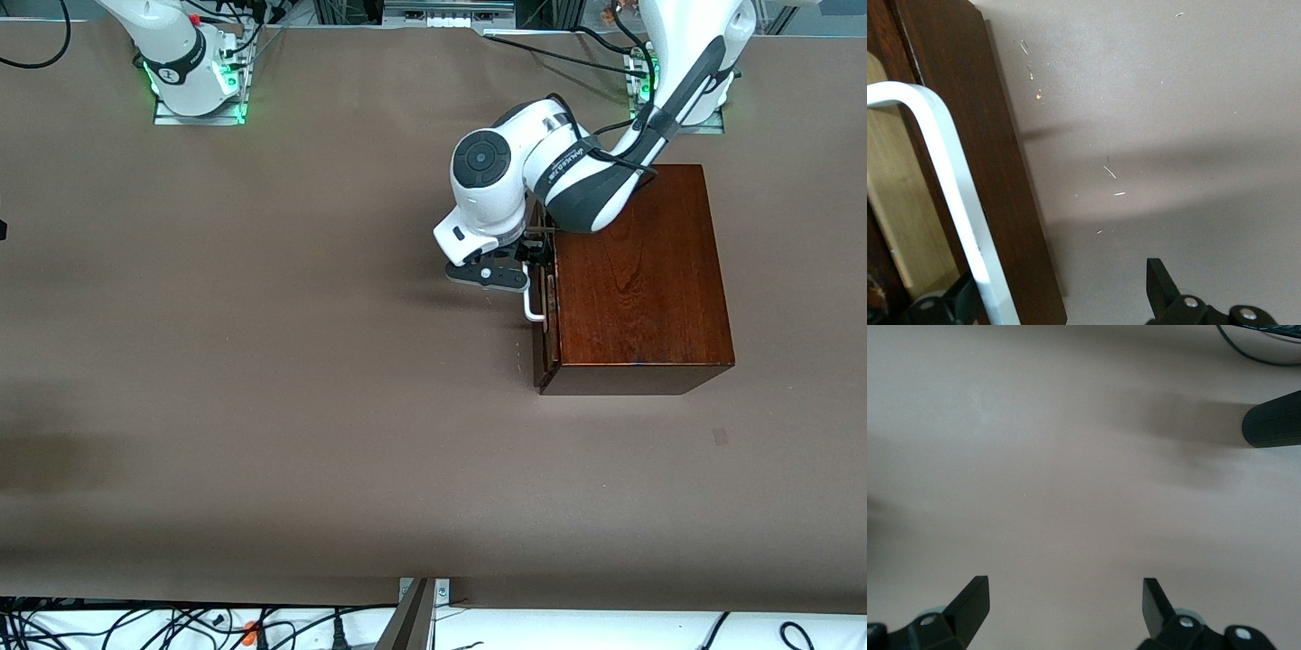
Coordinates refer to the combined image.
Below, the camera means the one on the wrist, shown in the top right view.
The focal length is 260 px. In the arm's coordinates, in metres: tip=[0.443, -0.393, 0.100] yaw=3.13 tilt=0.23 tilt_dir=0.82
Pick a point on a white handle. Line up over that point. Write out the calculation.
White handle: at (955, 202)
Spot straight below the gripper: (1092, 200)
Offset right in the picture ≈ -0.040 m
Offset up in the picture ≈ 0.058 m
Picture right, in the arm's axes = (cos(yaw), sin(yaw)) = (cos(3.13), sin(3.13)) = (-1.000, 0.012)
Picture up, in the arm's axes = (-sin(yaw), cos(yaw)) = (-0.012, -1.000)
Move = offset right × picture right + offset up × picture up = -0.040 × (-1.000, 0.012) + 0.058 × (-0.012, -1.000) = (0.039, -0.058) m
Target = tip + move = (0.443, -0.393) + (0.039, -0.058) = (0.482, -0.451) m
Distance to move = √(0.039² + (-0.058)²) = 0.070 m
Lined up before the move (within 0.02 m)? 0.070 ≥ 0.02, so no
